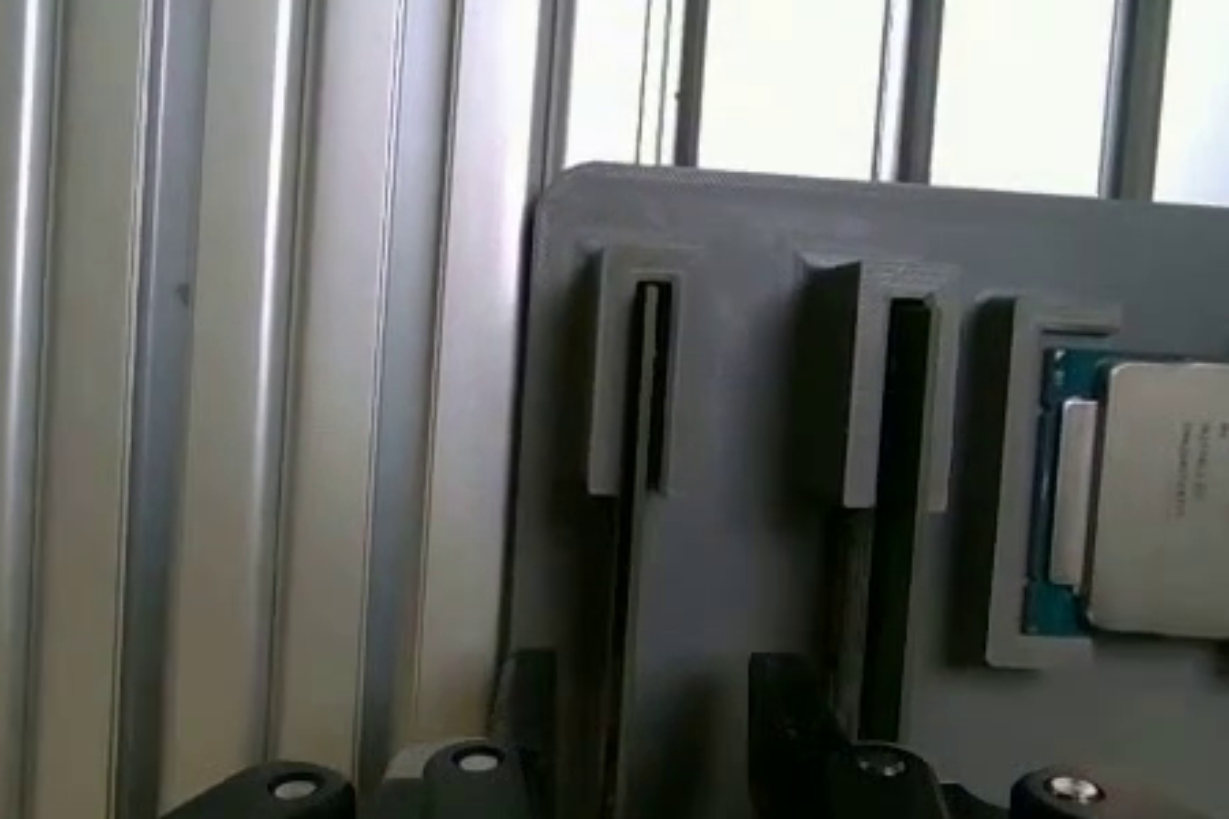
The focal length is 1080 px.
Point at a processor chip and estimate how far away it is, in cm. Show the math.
Pixel: (1213, 473)
Edges: (1200, 638), (1225, 364)
Size in the image = √((1225 - 1200)² + (638 - 364)²) = 275 px
True size ≈ 4.3 cm
Distance from the camera = focal length · true size / size in the image = 1080 · 4.3 / 275 = 16.9 cm
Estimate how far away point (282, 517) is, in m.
0.180
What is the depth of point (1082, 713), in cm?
18.0
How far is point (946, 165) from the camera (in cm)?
18.2
